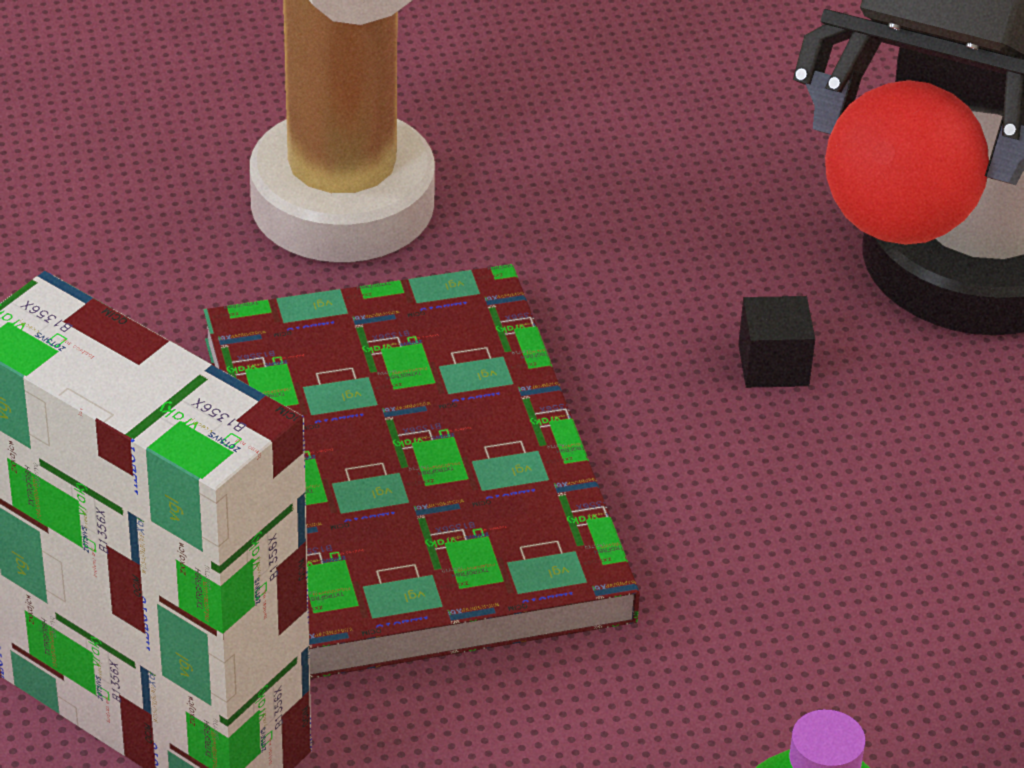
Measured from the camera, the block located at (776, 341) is 1.64 m away.
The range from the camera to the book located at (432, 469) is 1.58 m.
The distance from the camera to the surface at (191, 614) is 1.35 m.
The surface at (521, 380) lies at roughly 1.63 m from the camera.
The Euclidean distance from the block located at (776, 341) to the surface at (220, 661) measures 0.41 m.
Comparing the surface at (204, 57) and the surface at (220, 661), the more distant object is the surface at (204, 57).
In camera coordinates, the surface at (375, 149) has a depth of 1.70 m.
